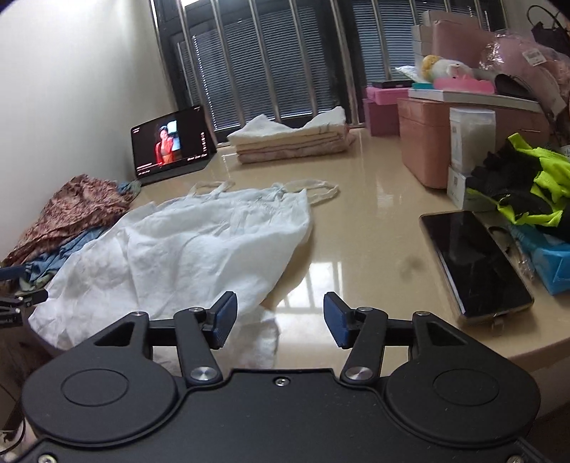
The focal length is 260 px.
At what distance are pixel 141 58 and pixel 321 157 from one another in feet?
2.936

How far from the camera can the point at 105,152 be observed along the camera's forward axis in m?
0.712

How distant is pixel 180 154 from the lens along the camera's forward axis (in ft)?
2.602

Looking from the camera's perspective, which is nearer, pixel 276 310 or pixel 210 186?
pixel 276 310

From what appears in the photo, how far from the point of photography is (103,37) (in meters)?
0.592

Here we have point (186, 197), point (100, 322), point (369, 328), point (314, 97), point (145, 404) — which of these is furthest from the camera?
point (314, 97)

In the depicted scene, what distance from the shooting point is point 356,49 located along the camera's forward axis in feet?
2.361

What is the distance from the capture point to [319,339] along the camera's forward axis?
0.187m

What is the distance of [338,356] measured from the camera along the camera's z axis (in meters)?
0.170

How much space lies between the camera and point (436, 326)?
2.94 inches

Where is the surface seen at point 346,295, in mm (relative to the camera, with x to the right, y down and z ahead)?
(56, 55, 219)

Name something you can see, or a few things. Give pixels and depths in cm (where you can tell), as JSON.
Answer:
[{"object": "table", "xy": [374, 214], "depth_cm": 32.4}, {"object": "white dress", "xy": [185, 249]}]

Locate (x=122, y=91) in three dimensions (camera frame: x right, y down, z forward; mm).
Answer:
(-589, -516, 746)

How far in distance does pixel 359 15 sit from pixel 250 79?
45.9cm

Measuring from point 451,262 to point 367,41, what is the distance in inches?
33.71

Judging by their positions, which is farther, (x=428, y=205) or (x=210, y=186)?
(x=210, y=186)

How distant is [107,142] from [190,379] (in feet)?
3.062

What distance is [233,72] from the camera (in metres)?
0.788
